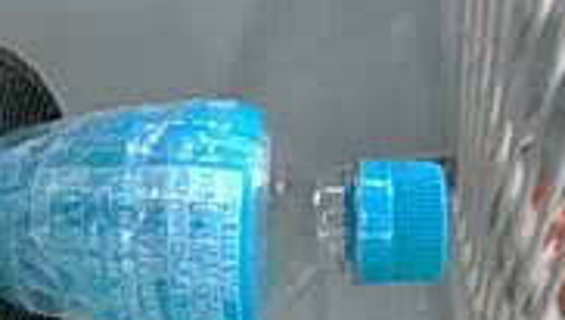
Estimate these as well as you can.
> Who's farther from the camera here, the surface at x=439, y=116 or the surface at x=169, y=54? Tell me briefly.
Probably the surface at x=439, y=116.
